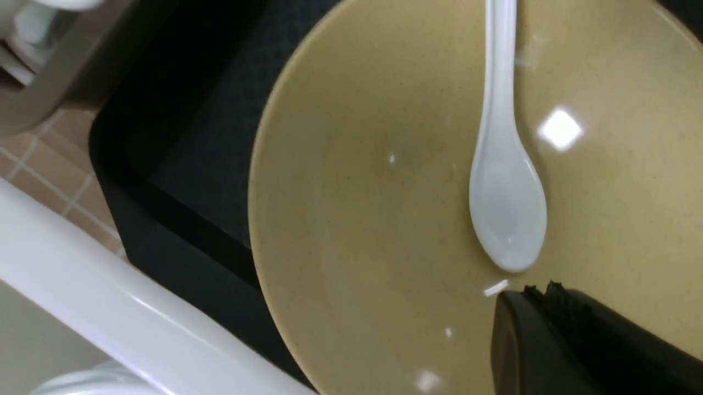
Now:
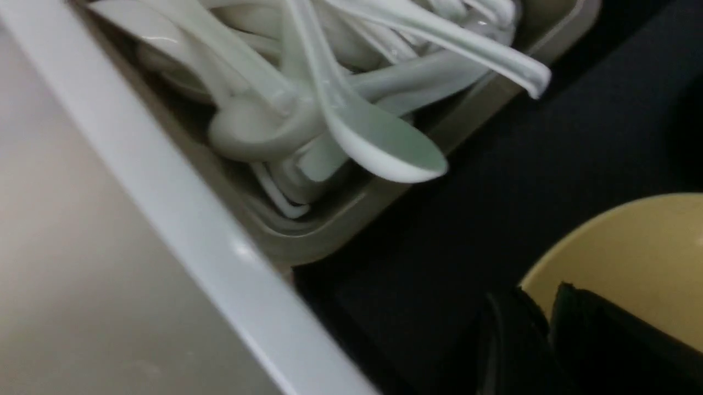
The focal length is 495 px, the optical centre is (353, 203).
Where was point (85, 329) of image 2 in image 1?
out of view
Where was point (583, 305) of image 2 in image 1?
on the gripper
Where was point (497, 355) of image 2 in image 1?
on the gripper
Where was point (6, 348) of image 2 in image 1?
out of view
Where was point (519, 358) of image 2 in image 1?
on the gripper
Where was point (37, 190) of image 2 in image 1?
out of view
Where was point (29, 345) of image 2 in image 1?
out of view
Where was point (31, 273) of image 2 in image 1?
out of view
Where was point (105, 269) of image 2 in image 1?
out of view
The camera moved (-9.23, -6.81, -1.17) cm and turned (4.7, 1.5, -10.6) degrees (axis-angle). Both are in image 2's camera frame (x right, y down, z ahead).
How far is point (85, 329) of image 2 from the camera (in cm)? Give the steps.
Same point in image 1: out of view, so can't triangulate
Depth ≈ 29.1 cm
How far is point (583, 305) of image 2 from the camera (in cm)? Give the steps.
Same point in image 1: it moves with the camera, so can't triangulate
Depth ≈ 10.6 cm
